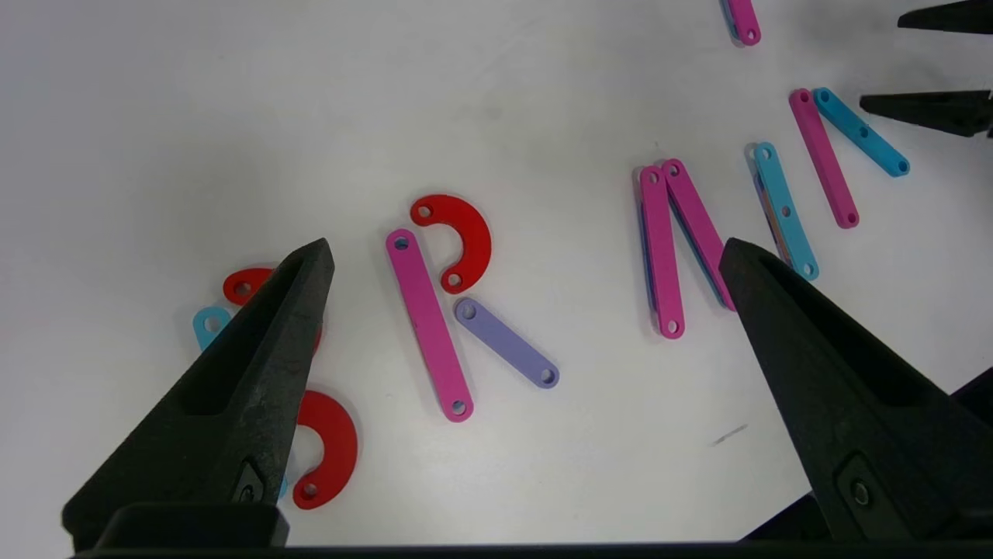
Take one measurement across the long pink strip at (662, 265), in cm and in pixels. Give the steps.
Real size ~ 13.1 cm
Edge pixels: (650, 167), (672, 339)
Size in pixels = sqrt((672 - 650)**2 + (339 - 167)**2) = 173 px
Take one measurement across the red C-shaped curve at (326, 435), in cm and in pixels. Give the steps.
Real size ~ 6.4 cm
Edge pixels: (323, 504), (329, 396)
Size in pixels = sqrt((329 - 323)**2 + (504 - 396)**2) = 108 px
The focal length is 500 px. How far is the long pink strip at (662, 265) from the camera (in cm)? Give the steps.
Depth = focal length * real size / size in pixels = 500 * 13.1 / 173 = 37.9 cm
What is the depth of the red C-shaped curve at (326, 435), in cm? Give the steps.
Depth = focal length * real size / size in pixels = 500 * 6.4 / 108 = 29.6 cm
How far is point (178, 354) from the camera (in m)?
0.297
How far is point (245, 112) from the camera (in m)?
0.322
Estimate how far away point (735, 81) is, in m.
0.419
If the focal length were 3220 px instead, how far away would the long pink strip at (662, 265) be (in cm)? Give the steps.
Depth = focal length * real size / size in pixels = 3220 * 13.1 / 173 = 243.8 cm
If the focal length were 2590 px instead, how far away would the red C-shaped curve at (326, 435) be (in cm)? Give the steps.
Depth = focal length * real size / size in pixels = 2590 * 6.4 / 108 = 153.5 cm
